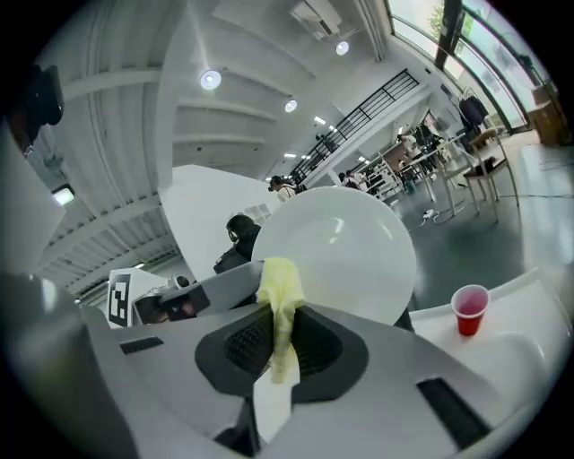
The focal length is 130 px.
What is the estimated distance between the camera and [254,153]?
6.00m

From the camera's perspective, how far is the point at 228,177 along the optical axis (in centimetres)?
307.1

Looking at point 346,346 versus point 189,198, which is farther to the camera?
point 189,198

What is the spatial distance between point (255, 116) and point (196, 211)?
4935mm

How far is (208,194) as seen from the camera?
8.080ft

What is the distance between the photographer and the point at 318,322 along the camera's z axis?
6.9cm

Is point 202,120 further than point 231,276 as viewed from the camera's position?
Yes

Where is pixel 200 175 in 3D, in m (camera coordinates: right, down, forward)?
(-1.928, -1.326, 2.563)

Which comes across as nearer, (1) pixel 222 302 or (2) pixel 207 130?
(1) pixel 222 302

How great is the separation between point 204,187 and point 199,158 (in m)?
3.35

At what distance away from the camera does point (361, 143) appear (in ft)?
13.07

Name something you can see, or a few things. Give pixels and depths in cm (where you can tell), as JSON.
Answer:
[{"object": "round plate", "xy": [354, 246]}, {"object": "cloth", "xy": [279, 300], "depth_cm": 9.1}]

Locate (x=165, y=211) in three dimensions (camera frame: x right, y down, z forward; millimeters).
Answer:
(-1591, -311, 1402)

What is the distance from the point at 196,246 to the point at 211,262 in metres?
0.28

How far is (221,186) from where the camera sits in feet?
9.14

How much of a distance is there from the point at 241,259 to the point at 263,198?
94.12 inches

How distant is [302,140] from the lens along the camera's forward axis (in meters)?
5.37

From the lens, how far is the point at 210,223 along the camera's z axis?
2.05 metres
